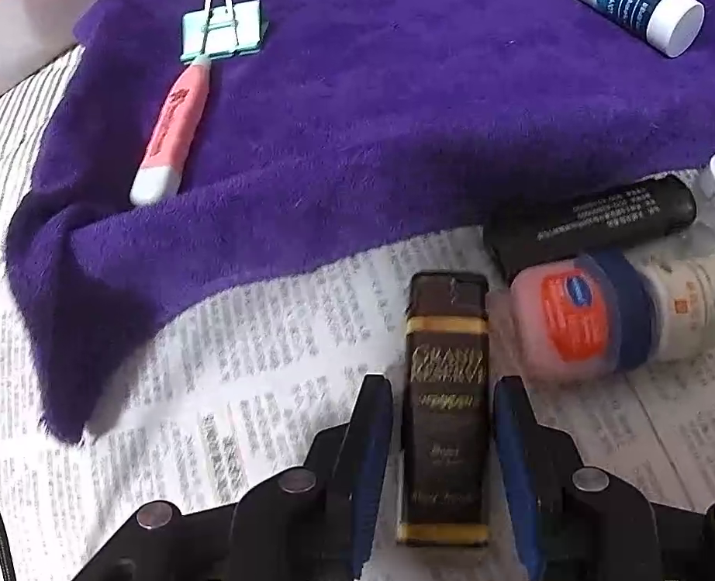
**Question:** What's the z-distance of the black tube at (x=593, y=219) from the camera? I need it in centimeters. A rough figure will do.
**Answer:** 13

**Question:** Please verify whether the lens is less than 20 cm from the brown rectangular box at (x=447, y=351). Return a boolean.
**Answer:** true

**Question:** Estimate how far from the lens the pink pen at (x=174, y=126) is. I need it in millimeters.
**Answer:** 172

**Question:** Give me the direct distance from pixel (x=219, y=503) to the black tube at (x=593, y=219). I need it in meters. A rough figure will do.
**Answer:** 0.14

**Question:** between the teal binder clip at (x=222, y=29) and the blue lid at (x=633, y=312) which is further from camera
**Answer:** teal binder clip

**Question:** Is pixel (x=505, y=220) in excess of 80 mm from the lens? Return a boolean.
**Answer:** true

